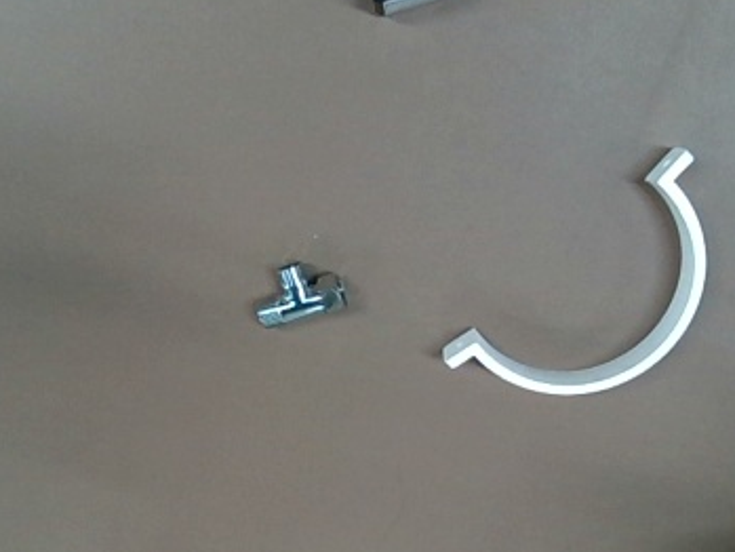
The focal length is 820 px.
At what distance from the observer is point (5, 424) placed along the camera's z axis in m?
0.573

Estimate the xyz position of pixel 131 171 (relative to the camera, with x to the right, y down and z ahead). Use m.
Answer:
(-0.156, -0.069, 0.533)

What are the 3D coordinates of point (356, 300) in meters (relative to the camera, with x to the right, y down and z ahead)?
(-0.008, 0.017, 0.549)

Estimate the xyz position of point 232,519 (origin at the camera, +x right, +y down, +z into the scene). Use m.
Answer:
(-0.100, 0.179, 0.587)

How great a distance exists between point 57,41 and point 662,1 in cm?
37.3

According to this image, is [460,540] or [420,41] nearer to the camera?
[420,41]

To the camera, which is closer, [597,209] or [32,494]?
[597,209]

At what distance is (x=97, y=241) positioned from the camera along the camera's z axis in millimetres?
543

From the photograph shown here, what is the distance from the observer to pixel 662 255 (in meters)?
0.540

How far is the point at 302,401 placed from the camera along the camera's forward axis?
22.26 inches

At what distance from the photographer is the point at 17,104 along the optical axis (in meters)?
0.524

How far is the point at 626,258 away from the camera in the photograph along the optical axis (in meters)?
0.541

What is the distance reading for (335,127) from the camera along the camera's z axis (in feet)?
1.724

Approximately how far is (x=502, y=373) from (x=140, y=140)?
0.281 metres

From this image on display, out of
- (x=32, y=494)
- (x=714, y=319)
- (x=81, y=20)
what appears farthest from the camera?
(x=32, y=494)

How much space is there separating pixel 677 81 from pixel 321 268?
0.248 meters

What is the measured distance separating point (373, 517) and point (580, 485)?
147 mm

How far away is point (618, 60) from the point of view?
1.689 ft

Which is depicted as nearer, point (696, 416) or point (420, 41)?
point (420, 41)

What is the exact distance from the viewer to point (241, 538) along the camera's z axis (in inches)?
23.22

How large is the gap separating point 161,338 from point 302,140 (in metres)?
0.167

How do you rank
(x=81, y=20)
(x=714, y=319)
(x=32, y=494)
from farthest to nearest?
(x=32, y=494) → (x=714, y=319) → (x=81, y=20)

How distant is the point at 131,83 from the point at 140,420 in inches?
9.17
